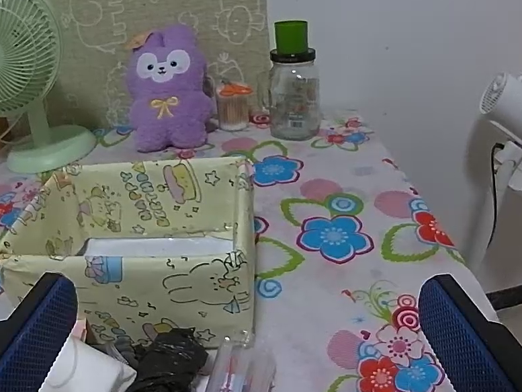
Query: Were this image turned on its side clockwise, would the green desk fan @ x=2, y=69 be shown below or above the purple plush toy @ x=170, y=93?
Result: Above.
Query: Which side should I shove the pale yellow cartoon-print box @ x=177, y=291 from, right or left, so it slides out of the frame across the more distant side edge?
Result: Left.
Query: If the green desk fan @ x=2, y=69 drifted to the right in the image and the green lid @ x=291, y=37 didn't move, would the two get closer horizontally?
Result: Yes.
